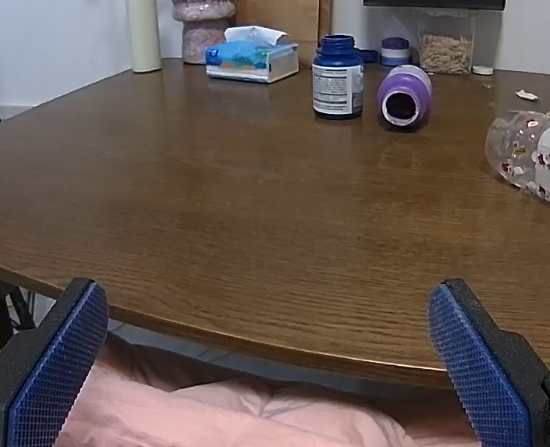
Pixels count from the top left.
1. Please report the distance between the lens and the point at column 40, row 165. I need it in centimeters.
48.9
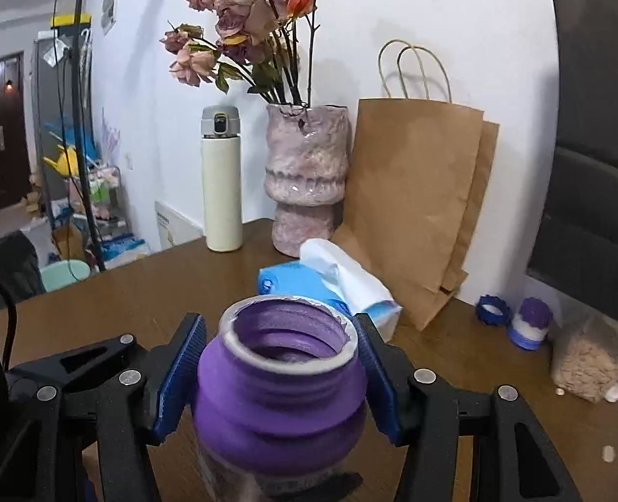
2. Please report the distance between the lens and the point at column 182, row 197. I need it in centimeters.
97.6
